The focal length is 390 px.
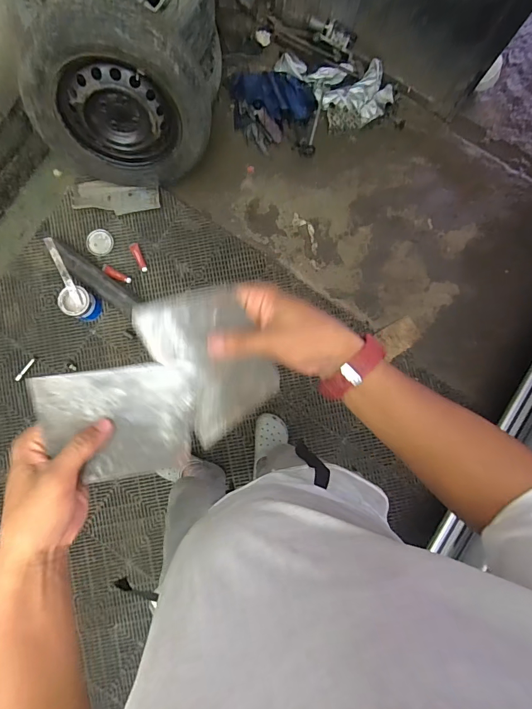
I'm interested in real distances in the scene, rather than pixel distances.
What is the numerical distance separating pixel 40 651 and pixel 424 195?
5.753 feet

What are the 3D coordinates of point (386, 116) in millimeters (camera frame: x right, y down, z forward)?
(478, -949, 1550)

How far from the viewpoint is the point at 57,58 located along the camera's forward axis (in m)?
1.045

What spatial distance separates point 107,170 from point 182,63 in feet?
1.625

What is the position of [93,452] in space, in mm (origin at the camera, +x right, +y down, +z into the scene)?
(-152, 87, 343)

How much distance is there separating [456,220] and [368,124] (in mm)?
517

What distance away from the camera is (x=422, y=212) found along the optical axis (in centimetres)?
159.6

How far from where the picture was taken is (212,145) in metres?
1.527

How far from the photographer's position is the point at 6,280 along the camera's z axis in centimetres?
150.1

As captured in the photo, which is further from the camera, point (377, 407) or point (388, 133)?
point (388, 133)

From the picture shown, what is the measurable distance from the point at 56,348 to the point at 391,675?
1.528 metres

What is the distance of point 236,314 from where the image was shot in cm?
38.8

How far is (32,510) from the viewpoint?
0.317 metres

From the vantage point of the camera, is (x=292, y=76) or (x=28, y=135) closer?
(x=292, y=76)

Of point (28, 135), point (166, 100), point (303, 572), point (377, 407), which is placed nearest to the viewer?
point (303, 572)

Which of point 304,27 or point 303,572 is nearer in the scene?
point 303,572

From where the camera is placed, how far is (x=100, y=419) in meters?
0.362

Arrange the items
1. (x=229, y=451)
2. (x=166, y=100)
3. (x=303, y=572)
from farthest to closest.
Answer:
(x=229, y=451)
(x=166, y=100)
(x=303, y=572)

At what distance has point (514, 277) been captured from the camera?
4.902ft

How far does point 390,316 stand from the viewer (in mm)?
1504

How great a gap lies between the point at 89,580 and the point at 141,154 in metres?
1.533

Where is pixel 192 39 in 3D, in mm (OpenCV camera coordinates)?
(-229, -982, 1214)

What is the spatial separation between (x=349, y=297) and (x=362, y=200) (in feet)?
1.253
